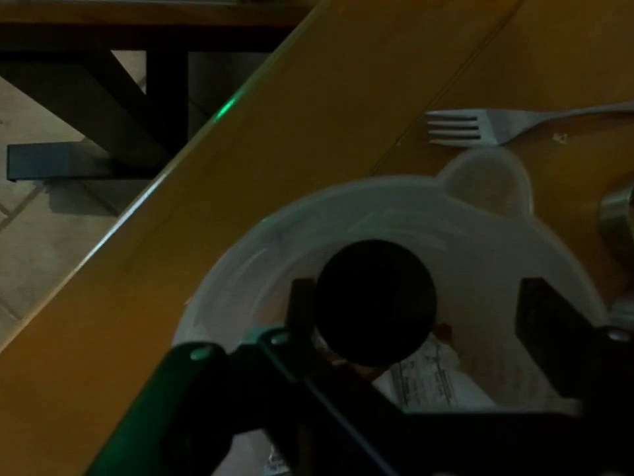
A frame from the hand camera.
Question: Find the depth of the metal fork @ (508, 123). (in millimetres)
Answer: 274

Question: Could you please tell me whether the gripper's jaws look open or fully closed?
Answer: They look open.

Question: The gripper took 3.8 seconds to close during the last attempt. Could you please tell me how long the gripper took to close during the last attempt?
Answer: 3.8 seconds

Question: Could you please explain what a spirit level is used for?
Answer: A spirit level is used to check whether a surface is perfectly horizontal or vertical.

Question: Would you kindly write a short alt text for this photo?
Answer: A dark robotic gripper reaches over a pale, translucent container on a wooden table in dim light.

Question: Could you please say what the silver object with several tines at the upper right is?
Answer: A metal fork.

